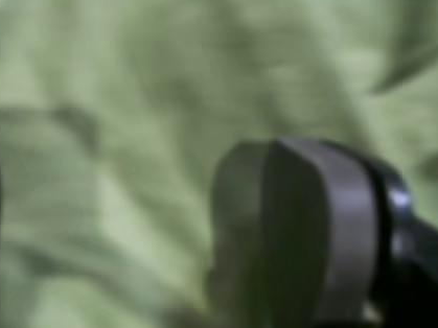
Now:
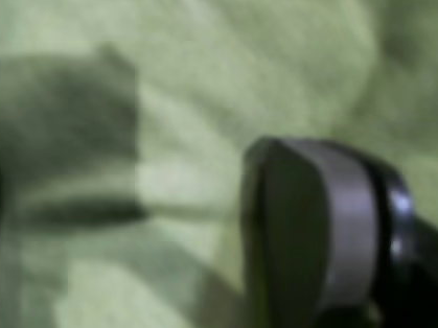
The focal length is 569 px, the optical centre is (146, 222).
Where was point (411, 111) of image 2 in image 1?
[192, 251]
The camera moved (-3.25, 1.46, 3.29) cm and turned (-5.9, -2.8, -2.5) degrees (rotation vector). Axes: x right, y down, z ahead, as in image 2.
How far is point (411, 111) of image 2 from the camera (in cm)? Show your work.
In image 1: (192, 251)
Lens distortion: small
Without the rotation = (192, 251) rotated by (5.9, 2.8, 2.5) degrees = (220, 195)
Disparity in x = 220 − 411 = -191 px
Pixels from centre = 220 − 146 = 74 px
Depth = (focal length × move right − pixels from centre × move ahead) ÷ disparity = (569 × (-3.25) − 74 × 3.29) ÷ (-191) = (-1849.25 − 243.46) ÷ (-191) = -2092.71 ÷ (-191) = 11.0 cm
